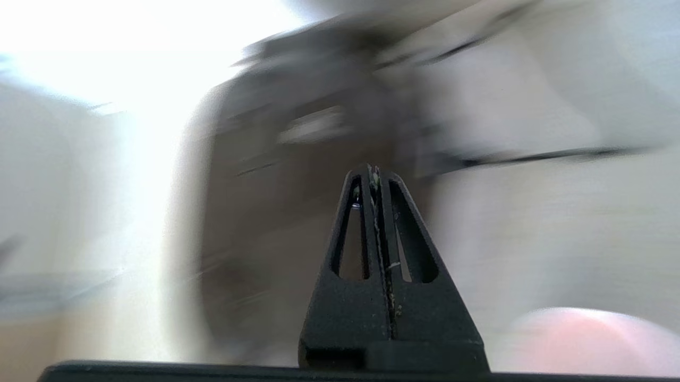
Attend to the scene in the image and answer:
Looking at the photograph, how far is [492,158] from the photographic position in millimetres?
402

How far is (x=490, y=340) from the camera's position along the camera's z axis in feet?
1.249

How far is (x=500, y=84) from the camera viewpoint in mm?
410
